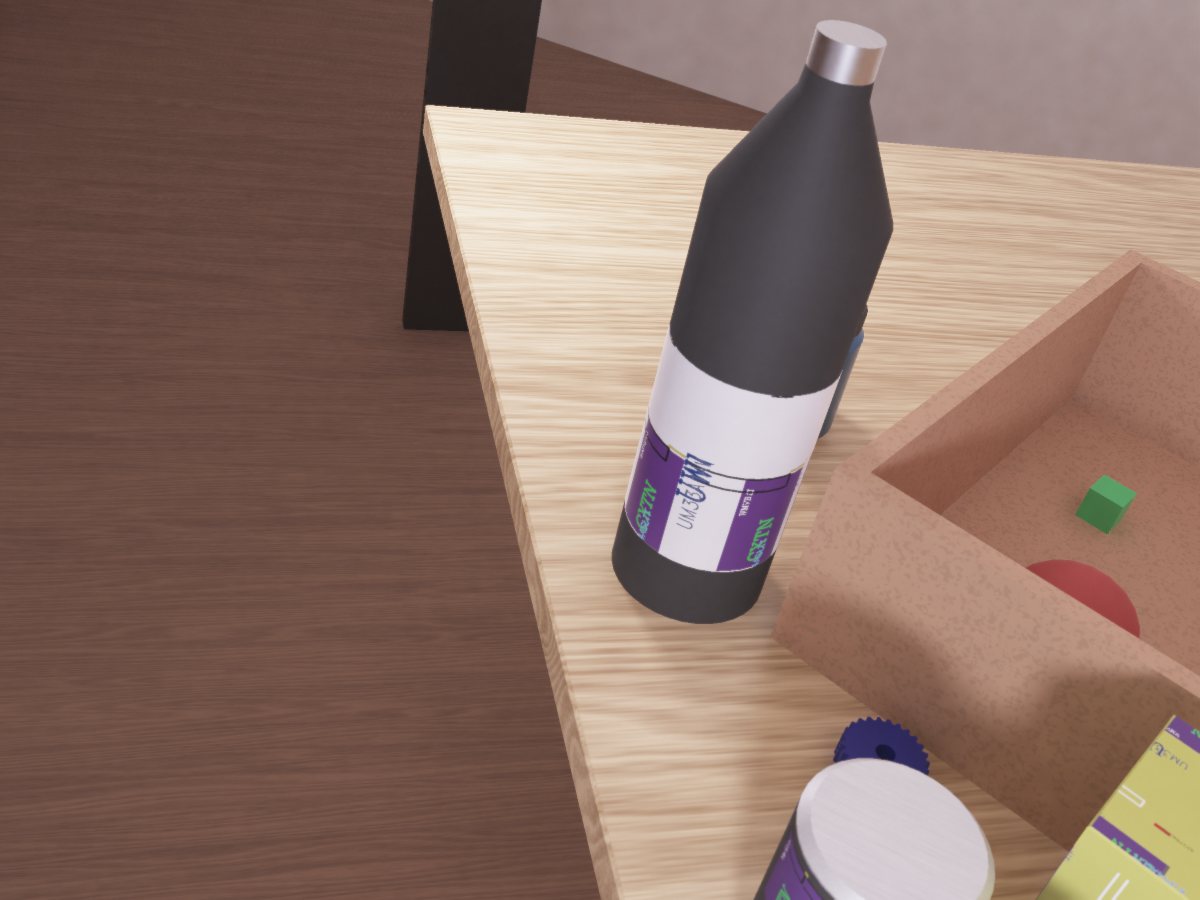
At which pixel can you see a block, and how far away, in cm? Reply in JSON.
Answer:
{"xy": [1105, 504], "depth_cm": 78.8}

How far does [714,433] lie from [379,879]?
1163 mm

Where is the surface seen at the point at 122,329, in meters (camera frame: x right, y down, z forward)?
(-0.914, -0.231, 2.359)

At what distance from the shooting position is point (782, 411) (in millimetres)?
582

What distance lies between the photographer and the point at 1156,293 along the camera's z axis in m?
0.851

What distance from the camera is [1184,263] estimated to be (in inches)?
45.54

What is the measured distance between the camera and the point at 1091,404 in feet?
2.996

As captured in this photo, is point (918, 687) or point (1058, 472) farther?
point (1058, 472)

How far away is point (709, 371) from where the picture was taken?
0.577m

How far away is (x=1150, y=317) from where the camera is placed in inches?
33.87

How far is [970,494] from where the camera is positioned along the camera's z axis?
80.3cm

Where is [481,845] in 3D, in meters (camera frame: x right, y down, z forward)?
(-0.156, 0.522, 1.625)

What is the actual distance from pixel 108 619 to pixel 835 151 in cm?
157.1

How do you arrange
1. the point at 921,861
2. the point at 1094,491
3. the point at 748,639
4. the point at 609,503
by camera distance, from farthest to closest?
the point at 1094,491
the point at 609,503
the point at 748,639
the point at 921,861

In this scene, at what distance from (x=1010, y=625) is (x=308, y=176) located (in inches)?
104.82

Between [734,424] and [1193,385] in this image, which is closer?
[734,424]

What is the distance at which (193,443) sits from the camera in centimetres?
214.1

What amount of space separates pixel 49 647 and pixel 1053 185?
144.6 centimetres
